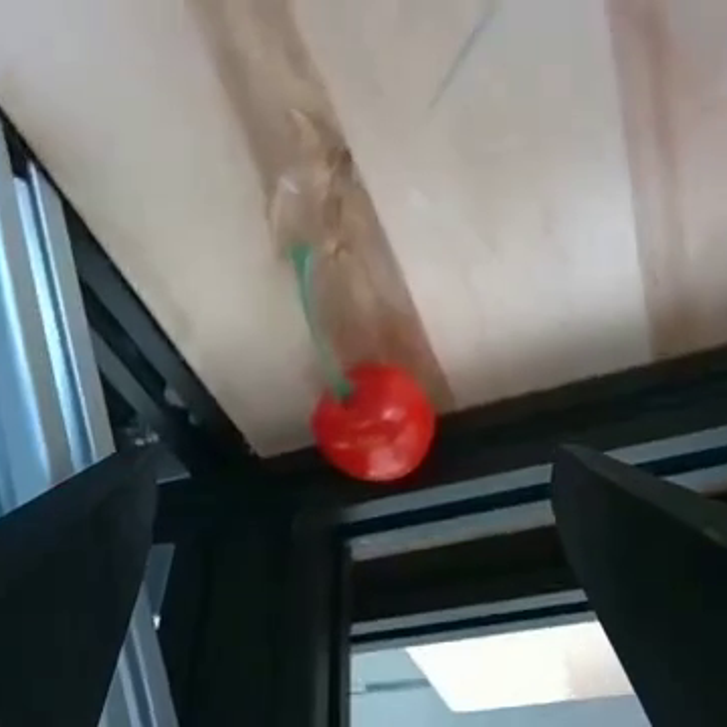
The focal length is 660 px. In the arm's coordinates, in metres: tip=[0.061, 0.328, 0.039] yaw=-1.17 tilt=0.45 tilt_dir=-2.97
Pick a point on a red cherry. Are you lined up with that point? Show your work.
Red cherry: pixel (372, 423)
Spot straight below the gripper: (382, 307)
Error right in the picture: about 0.000 m
Error up in the picture: about -0.024 m
Picture right, in the arm's axes = (cos(yaw), sin(yaw)) = (cos(-1.17), sin(-1.17)) = (0.390, -0.921)
Picture up, in the arm's axes = (-sin(yaw), cos(yaw)) = (0.921, 0.390)
Move = error right * picture right + error up * picture up = 0.000 * (0.390, -0.921) + (-0.024) * (0.921, 0.390) = (-0.022, -0.009) m
Target = tip + move = (0.061, 0.328) + (-0.022, -0.009) = (0.039, 0.319) m
Distance to move = sqrt((-0.022)^2 + (-0.009)^2) = 0.024 m
Lined up (within 0.02 m)? 0.024 >= 0.02, so no
